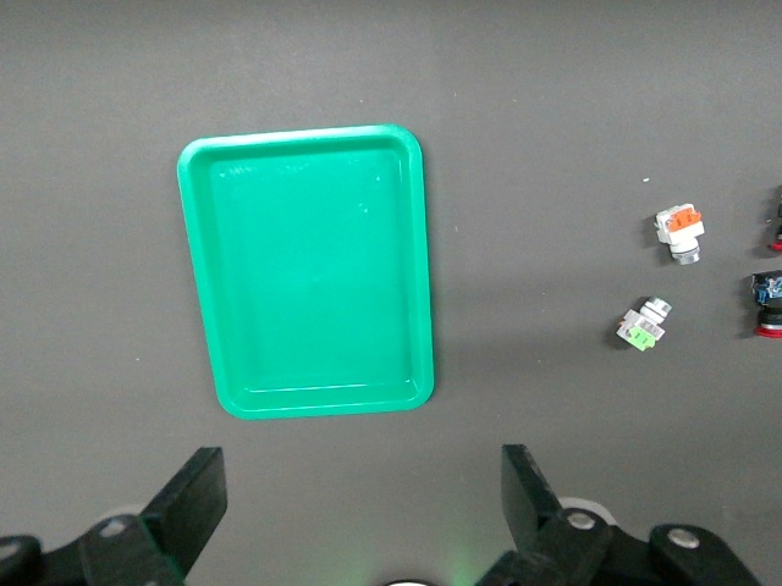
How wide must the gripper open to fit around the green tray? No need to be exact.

I'd estimate 26 cm.

